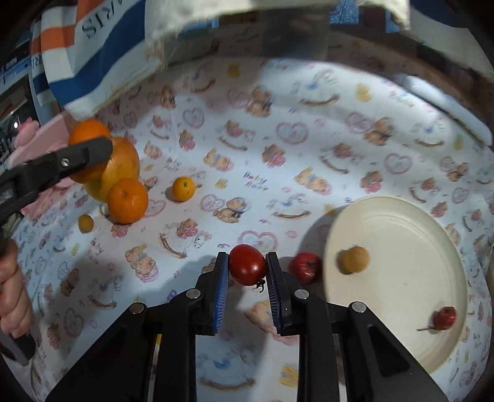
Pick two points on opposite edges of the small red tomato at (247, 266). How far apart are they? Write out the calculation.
Real span ~ 2.7 cm
Edge pixels: (247, 244), (247, 286)
Span in pixels = 286 - 244 = 42 px
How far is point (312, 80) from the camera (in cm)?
14.2
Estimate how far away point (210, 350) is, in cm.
10.8
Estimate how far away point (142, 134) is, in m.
0.276
